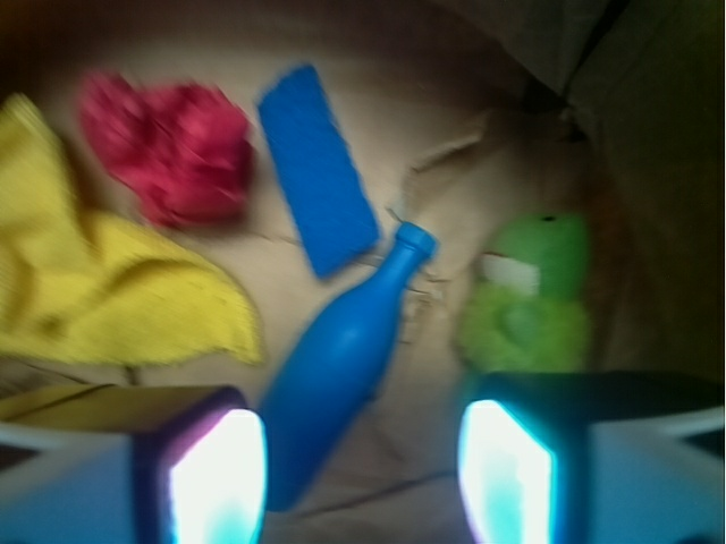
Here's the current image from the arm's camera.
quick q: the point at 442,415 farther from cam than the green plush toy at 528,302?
Yes.
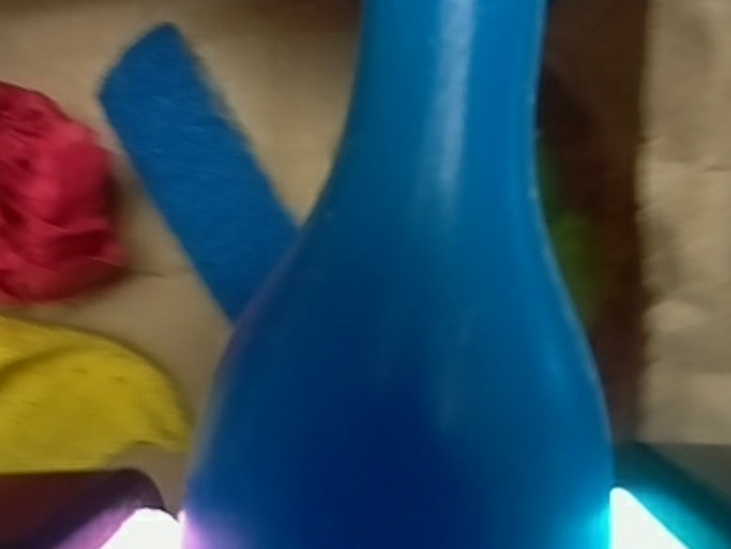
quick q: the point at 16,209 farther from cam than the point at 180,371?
No.
